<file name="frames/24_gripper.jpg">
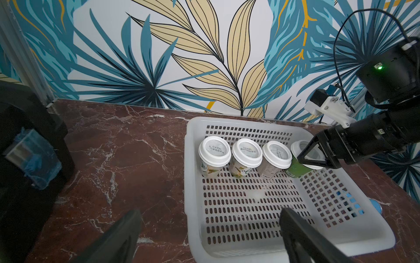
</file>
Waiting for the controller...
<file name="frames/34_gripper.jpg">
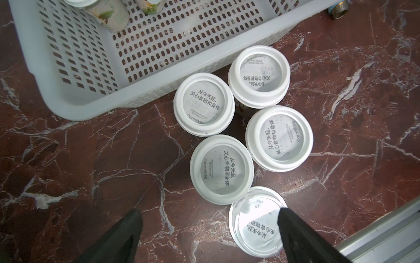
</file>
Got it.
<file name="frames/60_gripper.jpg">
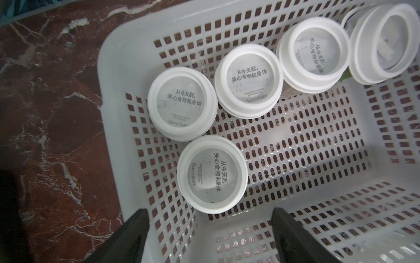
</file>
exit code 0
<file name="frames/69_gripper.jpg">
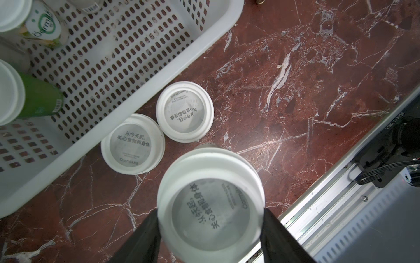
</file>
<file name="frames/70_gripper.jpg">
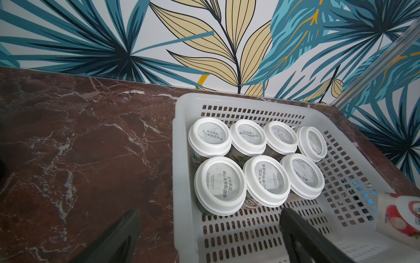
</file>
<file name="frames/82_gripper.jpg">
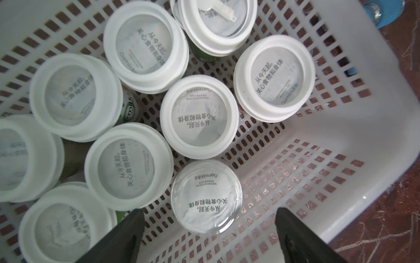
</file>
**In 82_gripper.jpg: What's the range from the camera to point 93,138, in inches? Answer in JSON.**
{"value_in": 5.1}

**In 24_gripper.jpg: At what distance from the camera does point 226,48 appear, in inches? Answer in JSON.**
{"value_in": 18.2}

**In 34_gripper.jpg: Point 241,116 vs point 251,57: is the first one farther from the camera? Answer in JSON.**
{"value": true}

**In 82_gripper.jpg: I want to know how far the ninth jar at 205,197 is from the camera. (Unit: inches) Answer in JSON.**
{"value_in": 5.9}

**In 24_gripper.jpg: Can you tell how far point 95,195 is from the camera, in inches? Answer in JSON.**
{"value_in": 11.1}

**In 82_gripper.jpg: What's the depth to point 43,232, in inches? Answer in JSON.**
{"value_in": 5.1}

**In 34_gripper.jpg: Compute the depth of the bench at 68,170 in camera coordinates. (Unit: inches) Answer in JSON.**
{"value_in": 9.2}

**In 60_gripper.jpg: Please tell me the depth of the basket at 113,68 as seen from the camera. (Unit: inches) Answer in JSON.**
{"value_in": 5.1}

